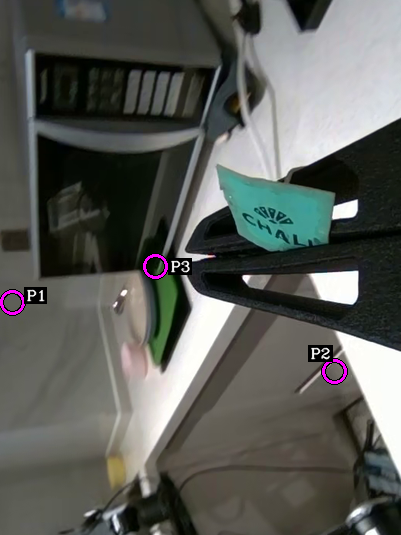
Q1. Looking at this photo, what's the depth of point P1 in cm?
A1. around 162.6 cm

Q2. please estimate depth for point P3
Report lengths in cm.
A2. around 104.5 cm

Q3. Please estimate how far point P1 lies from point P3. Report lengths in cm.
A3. around 77.8 cm

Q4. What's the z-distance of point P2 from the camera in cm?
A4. around 132.1 cm

